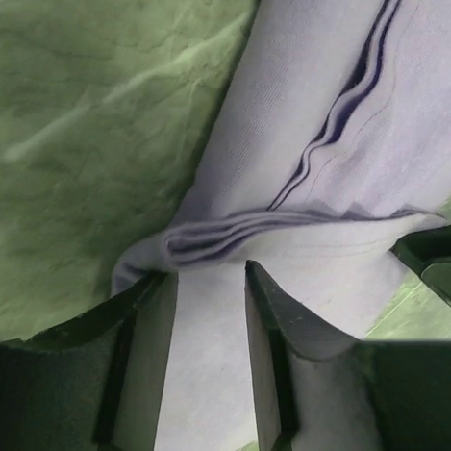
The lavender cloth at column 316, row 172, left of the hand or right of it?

I'd say right.

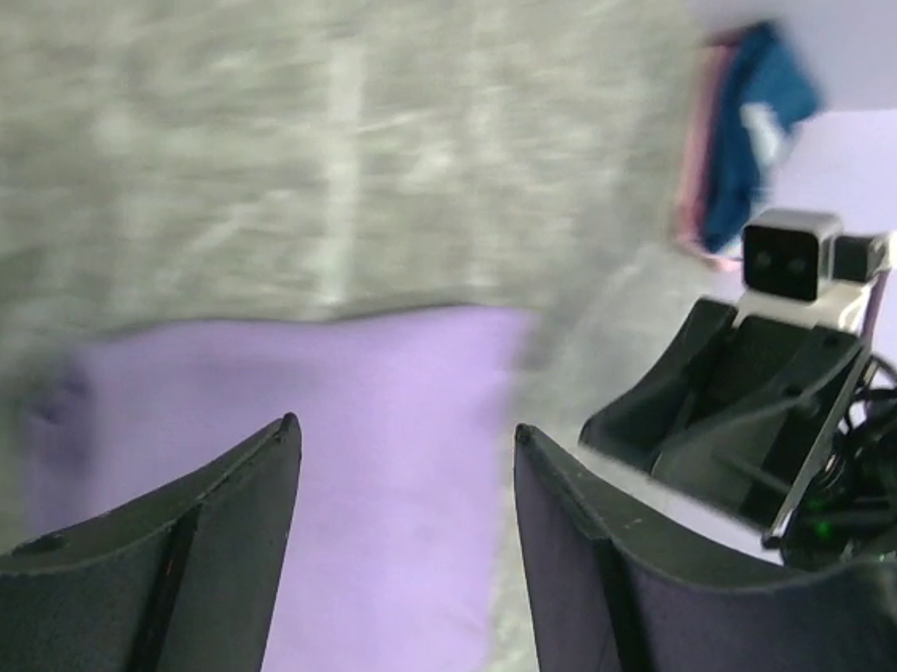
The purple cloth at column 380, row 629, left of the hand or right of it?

I'd say left.

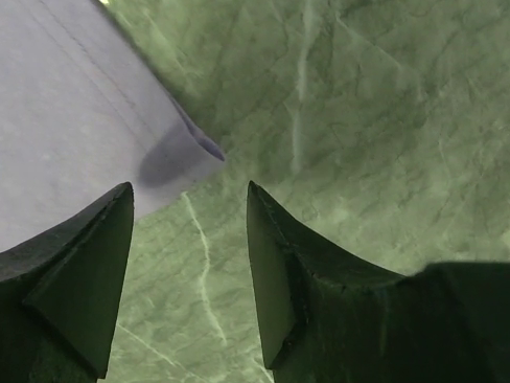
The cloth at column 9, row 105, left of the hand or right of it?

I'd say left.

